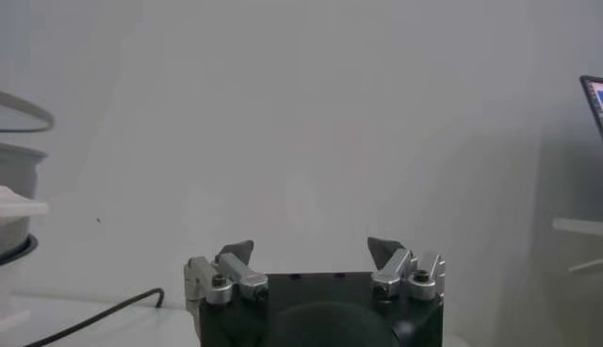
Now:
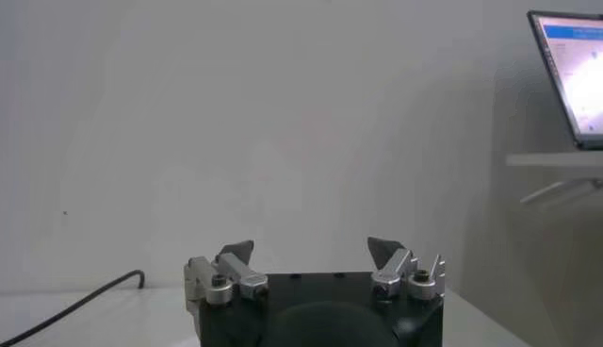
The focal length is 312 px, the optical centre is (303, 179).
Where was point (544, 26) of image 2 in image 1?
[597, 92]
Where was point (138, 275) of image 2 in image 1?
[158, 294]
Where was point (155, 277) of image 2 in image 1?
[174, 299]
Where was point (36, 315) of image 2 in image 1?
[56, 320]
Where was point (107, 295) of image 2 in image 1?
[126, 310]
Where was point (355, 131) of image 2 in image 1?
[395, 176]
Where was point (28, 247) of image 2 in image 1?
[60, 249]
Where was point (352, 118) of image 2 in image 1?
[393, 162]
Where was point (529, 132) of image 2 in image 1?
[578, 198]
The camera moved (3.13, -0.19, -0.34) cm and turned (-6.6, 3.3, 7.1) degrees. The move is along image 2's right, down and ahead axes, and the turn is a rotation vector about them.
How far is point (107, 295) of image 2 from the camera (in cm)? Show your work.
Match in image 1: (126, 310)
Lens distortion: small
Corrected for the turn = (126, 310) rotated by (6.6, -3.3, -7.1) degrees = (126, 294)
Parallax in x = 126 − 107 = 19 px
Pixels from centre = 126 − 303 = -177 px
Depth = (focal length × move right − pixels from centre × move ahead) / parallax = (312 × 3.13 − (-177) × (-0.34)) / 19 = (976.56 − 60.18) / 19 = 916.38 / 19 = 48.2 cm
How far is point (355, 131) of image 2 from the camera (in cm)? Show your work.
Match in image 1: (395, 176)
Lens distortion: small
Corrected for the turn = (395, 176) rotated by (6.6, -3.3, -7.1) degrees = (373, 130)
Parallax in x = 373 − 355 = 18 px
Pixels from centre = 373 − 303 = 70 px
Depth = (focal length × move right − pixels from centre × move ahead) / parallax = (312 × 3.13 − 70 × (-0.34)) / 18 = (976.56 − (-23.8)) / 18 = 1000.36 / 18 = 55.6 cm
